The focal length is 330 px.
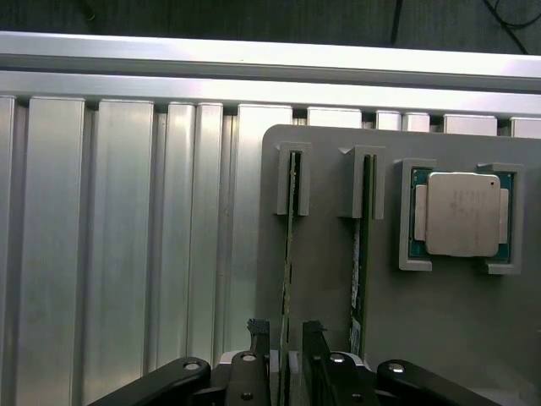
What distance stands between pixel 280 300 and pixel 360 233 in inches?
2.22

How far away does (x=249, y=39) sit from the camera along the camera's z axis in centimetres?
104.0

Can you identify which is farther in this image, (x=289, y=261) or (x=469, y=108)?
(x=469, y=108)

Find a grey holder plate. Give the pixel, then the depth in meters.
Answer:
(338,288), 0.180 meters

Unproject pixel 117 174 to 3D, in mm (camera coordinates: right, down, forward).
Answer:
(-86, -18, 188)

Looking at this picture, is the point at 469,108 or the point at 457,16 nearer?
the point at 469,108

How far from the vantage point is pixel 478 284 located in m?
0.18

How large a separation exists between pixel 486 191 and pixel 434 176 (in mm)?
28

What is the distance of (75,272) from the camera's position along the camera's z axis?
0.611ft

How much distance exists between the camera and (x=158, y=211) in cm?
18.9

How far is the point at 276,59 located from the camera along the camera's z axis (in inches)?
7.53

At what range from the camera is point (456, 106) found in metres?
0.19

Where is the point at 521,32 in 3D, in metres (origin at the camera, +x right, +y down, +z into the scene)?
(0.822, -0.568, 1.074)

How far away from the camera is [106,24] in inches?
40.50

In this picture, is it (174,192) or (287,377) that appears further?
(174,192)

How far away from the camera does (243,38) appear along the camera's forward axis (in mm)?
1040

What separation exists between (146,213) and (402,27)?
115.8 cm

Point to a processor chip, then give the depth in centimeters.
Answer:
[461,213], 16.9 centimeters

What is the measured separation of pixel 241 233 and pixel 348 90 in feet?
0.34
